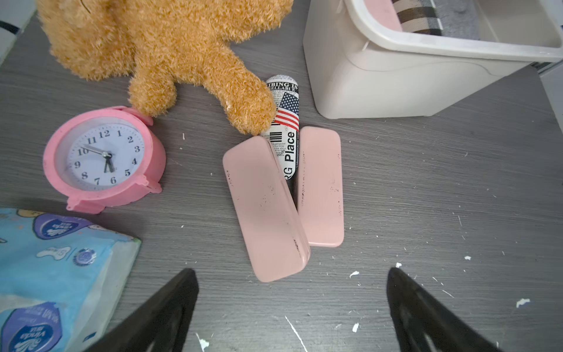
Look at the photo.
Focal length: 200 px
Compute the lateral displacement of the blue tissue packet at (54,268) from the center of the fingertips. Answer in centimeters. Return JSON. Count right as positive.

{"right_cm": -19.7}

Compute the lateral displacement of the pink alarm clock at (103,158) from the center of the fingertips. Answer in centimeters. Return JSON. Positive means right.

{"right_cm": -20.6}

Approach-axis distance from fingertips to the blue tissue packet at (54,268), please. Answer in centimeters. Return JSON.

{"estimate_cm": 5.1}

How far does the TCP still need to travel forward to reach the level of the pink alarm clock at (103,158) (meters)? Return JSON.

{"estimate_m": 0.139}

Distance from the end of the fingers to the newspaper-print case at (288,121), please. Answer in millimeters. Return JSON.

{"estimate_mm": 225}

